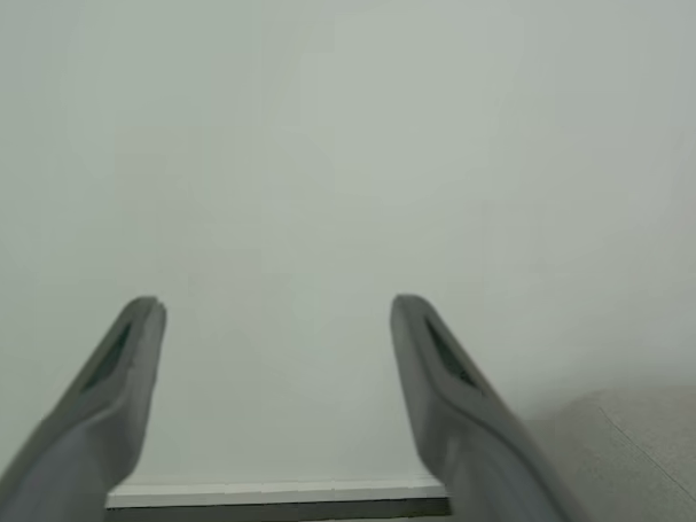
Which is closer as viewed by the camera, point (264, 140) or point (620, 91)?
point (264, 140)

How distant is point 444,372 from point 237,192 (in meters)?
0.494

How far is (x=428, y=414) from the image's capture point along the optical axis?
86 mm

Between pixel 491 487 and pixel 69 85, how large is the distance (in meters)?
0.502

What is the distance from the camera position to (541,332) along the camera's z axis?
79.3 centimetres

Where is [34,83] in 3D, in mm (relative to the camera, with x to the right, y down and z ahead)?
(-269, -155, 449)

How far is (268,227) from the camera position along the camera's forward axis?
58.6 cm

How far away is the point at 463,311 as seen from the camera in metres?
0.728

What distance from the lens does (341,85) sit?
1.806 ft

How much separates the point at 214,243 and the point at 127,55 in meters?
0.200

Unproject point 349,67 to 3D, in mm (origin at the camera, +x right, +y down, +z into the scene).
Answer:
(0, -186, 545)

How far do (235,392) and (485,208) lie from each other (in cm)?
36.5

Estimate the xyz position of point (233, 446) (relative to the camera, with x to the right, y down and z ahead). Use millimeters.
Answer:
(-146, 239, 699)

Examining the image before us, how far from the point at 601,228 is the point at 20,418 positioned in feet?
2.396

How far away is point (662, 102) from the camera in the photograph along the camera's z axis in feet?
2.279

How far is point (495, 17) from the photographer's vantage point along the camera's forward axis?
578 mm

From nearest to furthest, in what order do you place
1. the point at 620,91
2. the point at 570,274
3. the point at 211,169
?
the point at 211,169 < the point at 620,91 < the point at 570,274

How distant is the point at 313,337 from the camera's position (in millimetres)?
667

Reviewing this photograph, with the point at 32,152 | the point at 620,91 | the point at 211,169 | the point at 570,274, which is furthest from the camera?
the point at 570,274

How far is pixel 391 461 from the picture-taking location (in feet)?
2.657

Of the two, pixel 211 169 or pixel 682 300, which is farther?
pixel 682 300

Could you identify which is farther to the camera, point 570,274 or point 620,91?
point 570,274

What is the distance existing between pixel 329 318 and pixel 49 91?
38.2 centimetres
